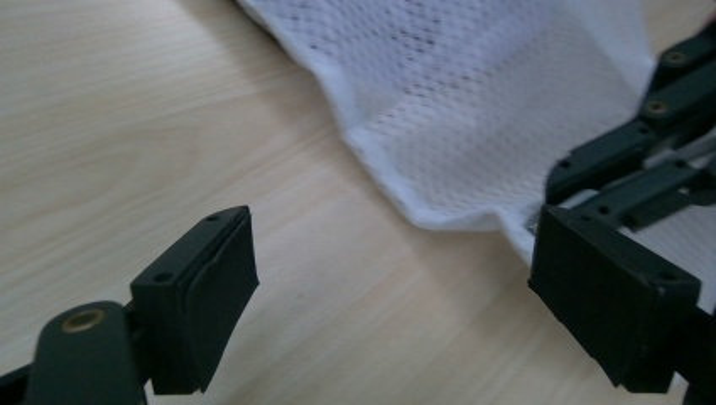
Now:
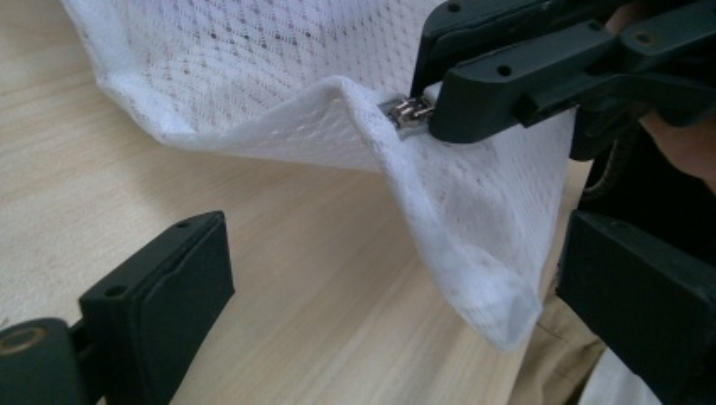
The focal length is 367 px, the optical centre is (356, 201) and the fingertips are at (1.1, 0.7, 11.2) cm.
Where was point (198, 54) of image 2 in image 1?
[399, 109]
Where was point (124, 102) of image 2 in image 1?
[358, 154]
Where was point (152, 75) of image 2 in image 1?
[372, 128]
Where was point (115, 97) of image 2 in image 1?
[353, 149]
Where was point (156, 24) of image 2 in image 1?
[373, 89]
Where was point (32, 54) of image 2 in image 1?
[295, 122]
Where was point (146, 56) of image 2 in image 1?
[366, 113]
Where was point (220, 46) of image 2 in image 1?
[413, 100]
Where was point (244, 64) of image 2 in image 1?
[432, 113]
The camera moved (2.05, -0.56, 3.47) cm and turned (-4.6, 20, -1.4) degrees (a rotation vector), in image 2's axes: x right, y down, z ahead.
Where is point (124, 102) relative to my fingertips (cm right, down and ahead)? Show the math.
In image 1: (358, 154)
Lens distortion: small
With the camera's turn undone = (358, 154) rotated by (4.6, -20, 1.4) degrees = (225, 118)
Parallax in x = 225 - 124 = 101 px
Pixels from centre = 225 - 356 = -131 px
Depth = (focal length * move right - pixels from centre * move ahead) / parallax = (367 * 2.05 - (-131) * 3.47) / 101 = (752.35 - (-454.57)) / 101 = 1206.92 / 101 = 11.9 cm
Right of the camera = (x - centre x) * depth / focal length = (124 - 356) * 11.9 / 367 = -7.5 cm
Down from the camera = (y - centre y) * depth / focal length = (102 - 201) * 11.9 / 367 = -3.2 cm
Offset = (right, down, depth) - fingertips = (-7.5, -3.2, 11.9) - (1.1, 0.7, 11.2) = (-8.6, -3.9, 0.7) cm
Between the fingers? no
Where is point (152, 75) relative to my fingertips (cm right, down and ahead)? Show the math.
In image 1: (372, 128)
Lens distortion: small
With the camera's turn undone = (372, 128) rotated by (4.6, -20, 1.4) degrees = (242, 91)
Parallax in x = 242 - 152 = 90 px
Pixels from centre = 242 - 356 = -114 px
Depth = (focal length * move right - pixels from centre * move ahead) / parallax = (367 * 2.05 - (-114) * 3.47) / 90 = (752.35 - (-395.58)) / 90 = 1147.93 / 90 = 12.8 cm
Right of the camera = (x - centre x) * depth / focal length = (152 - 356) * 12.8 / 367 = -7.1 cm
Down from the camera = (y - centre y) * depth / focal length = (75 - 201) * 12.8 / 367 = -4.4 cm
Offset = (right, down, depth) - fingertips = (-7.1, -4.4, 12.8) - (1.1, 0.7, 11.2) = (-8.2, -5.1, 1.6) cm
Between the fingers? no
